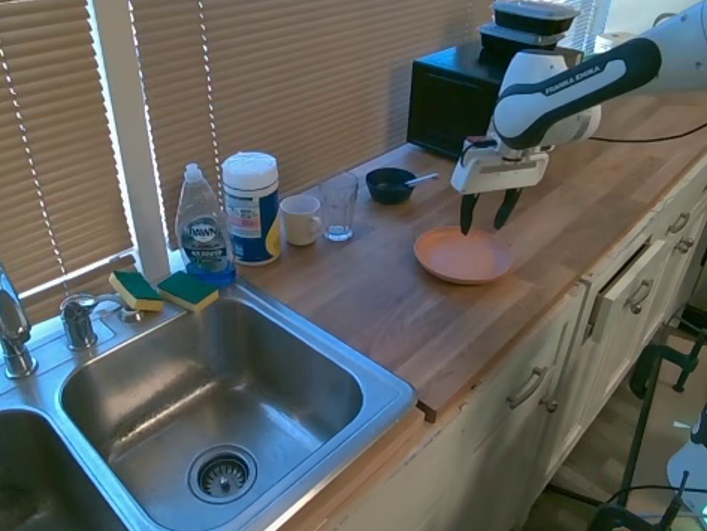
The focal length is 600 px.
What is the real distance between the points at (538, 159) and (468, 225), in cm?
17.5
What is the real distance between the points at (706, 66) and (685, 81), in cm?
2.9
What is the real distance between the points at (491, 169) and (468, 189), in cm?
5.4
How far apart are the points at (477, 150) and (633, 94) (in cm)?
29.4
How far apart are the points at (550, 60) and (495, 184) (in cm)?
23.6
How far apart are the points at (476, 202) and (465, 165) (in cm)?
9.3
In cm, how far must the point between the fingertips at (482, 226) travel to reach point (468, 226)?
5.1
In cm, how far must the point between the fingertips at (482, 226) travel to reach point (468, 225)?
5.3
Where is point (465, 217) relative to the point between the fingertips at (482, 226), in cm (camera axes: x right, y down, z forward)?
-4.3, -1.7, -3.9
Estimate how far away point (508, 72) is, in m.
1.012
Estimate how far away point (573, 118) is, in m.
0.917
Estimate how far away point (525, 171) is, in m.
1.113
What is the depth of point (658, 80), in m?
0.760
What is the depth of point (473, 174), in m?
1.058
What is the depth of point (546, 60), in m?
0.967
